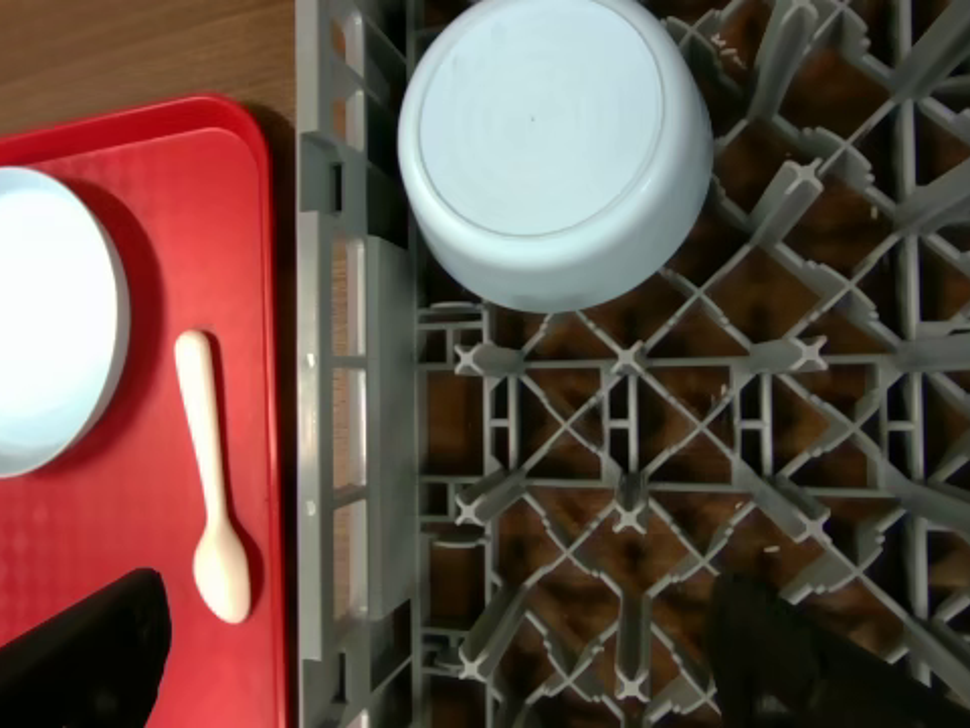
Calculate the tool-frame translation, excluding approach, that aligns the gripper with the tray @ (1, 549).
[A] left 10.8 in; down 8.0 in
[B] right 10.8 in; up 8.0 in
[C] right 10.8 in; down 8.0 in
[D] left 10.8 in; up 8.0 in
A

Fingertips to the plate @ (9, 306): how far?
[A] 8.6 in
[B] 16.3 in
B

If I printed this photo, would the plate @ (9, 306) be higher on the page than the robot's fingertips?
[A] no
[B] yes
B

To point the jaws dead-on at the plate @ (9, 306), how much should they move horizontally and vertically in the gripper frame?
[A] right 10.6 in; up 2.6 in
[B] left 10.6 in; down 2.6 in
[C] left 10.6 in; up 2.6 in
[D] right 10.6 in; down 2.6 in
B

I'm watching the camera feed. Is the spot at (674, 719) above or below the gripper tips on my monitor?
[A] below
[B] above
A

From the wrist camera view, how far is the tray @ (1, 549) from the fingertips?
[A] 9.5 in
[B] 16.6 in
B

